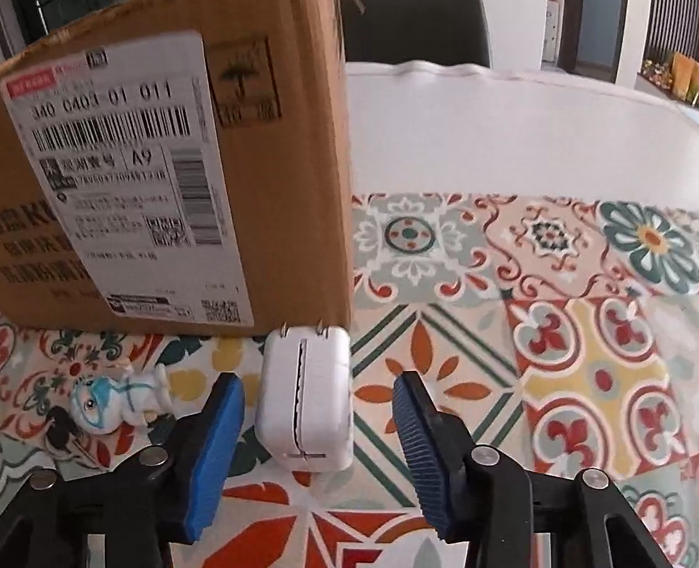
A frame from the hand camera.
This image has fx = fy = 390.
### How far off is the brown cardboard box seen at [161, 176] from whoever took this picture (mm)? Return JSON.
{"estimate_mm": 111}

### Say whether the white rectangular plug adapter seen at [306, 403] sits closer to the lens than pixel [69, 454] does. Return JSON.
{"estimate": true}

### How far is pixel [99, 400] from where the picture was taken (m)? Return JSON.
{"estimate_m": 0.136}

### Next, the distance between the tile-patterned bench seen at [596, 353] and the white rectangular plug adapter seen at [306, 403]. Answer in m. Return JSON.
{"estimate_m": 0.148}

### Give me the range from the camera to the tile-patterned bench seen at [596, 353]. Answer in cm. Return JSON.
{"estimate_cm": 16.6}

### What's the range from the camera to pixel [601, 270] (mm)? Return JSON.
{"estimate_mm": 201}

